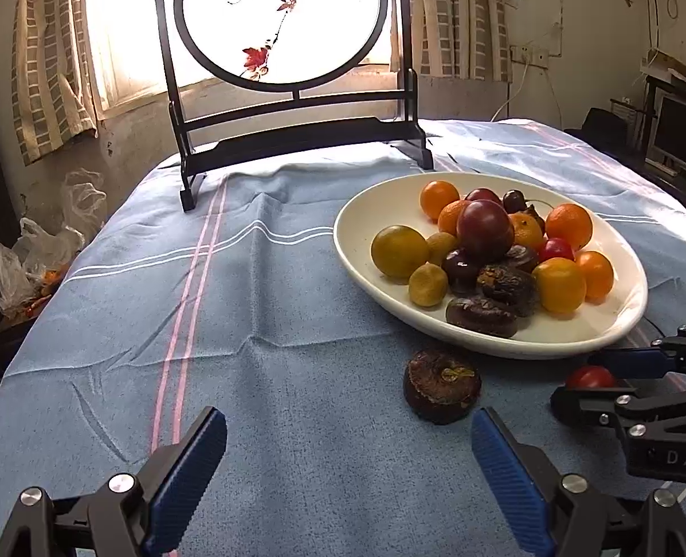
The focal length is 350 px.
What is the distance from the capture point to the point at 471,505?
0.125 m

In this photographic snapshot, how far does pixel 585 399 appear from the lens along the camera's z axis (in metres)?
0.134

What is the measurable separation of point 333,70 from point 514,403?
19.04 inches

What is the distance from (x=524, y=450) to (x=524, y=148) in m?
0.656

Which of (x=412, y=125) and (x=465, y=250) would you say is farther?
(x=412, y=125)

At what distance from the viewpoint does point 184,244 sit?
0.335 metres

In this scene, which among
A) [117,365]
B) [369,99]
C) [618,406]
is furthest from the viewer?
[369,99]

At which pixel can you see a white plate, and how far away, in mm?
[604, 337], 154 mm

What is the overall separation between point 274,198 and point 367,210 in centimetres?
13.3

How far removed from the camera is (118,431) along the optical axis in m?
0.163

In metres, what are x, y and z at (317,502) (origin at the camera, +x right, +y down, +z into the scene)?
(-0.012, 0.098, 0.133)

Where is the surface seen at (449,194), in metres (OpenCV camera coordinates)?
(0.094, -0.076, 0.298)

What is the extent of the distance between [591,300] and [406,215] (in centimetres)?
18.2

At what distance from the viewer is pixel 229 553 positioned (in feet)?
0.369

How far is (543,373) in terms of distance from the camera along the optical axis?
18.0 cm

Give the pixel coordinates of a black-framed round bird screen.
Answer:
(289, 18)

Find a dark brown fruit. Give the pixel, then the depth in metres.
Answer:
(442,385), 0.162 metres

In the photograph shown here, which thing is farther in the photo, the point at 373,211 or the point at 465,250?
the point at 373,211

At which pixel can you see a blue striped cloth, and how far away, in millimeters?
(266,298), 243 millimeters

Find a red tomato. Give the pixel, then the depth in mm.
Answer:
[589,377], 147 mm

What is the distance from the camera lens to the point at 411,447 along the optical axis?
0.504 feet

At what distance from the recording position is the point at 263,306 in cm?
23.5
